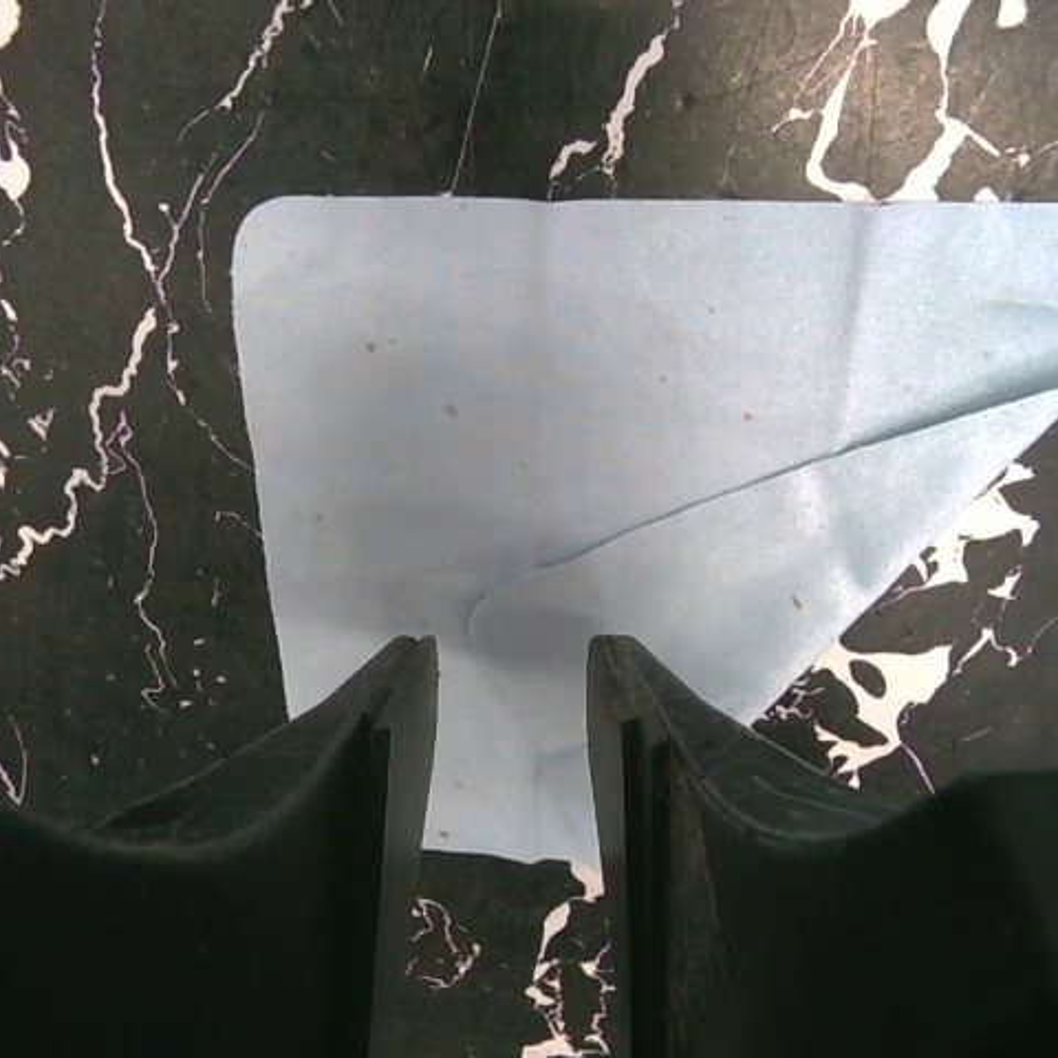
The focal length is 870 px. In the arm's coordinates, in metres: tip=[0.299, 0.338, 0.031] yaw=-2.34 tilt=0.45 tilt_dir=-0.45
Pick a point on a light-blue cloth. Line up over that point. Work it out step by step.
Light-blue cloth: pixel (677, 424)
Going straight down, the gripper lands at: (496, 594)
Error right in the image ~ 0.031 m
Error up in the image ~ 0.034 m
Image right, in the arm's axes = (cos(yaw), sin(yaw)) = (cos(-2.34), sin(-2.34)) = (-0.696, -0.718)
Image up, in the arm's axes = (-sin(yaw), cos(yaw)) = (0.718, -0.696)
Move = error right * image right + error up * image up = 0.031 * (-0.696, -0.718) + 0.034 * (0.718, -0.696) = (0.003, -0.046) m
Target = tip + move = (0.299, 0.338) + (0.003, -0.046) = (0.302, 0.292) m
Distance to move = sqrt(0.003**2 + (-0.046)**2) = 0.046 m
Already lined up (within 0.02 m)? 0.046 >= 0.02, so no
